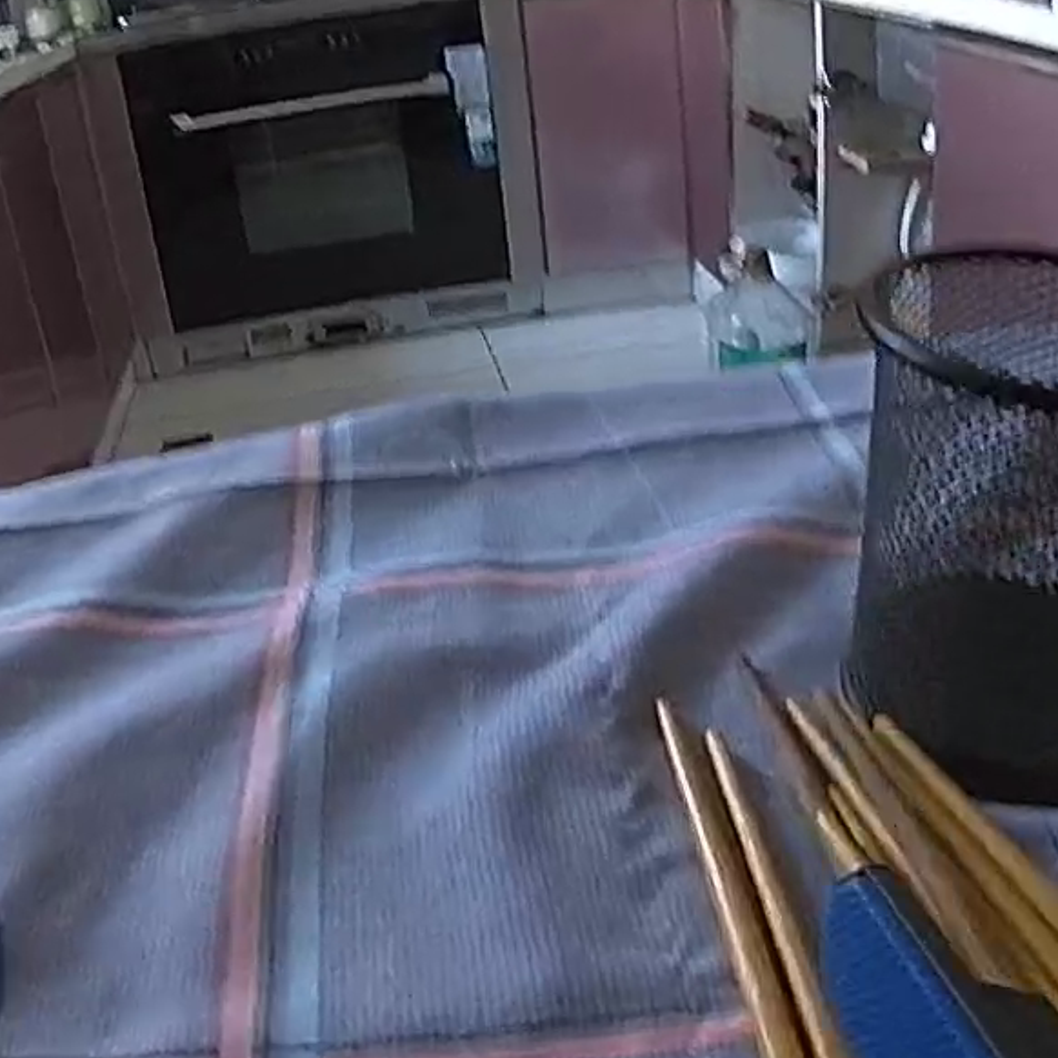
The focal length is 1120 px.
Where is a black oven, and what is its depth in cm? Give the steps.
Location: (324, 160)
Opposite edges: (147, 201), (496, 148)
Apparent span = sqrt((496 - 147)^2 + (201 - 148)^2) = 353 px
True span ≈ 75.0 cm
Distance = focal length * true span / apparent span = 1120 * 75.0 / 353 = 238.0 cm
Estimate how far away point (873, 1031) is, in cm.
9.9
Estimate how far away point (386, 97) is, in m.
2.166
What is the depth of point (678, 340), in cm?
228.1
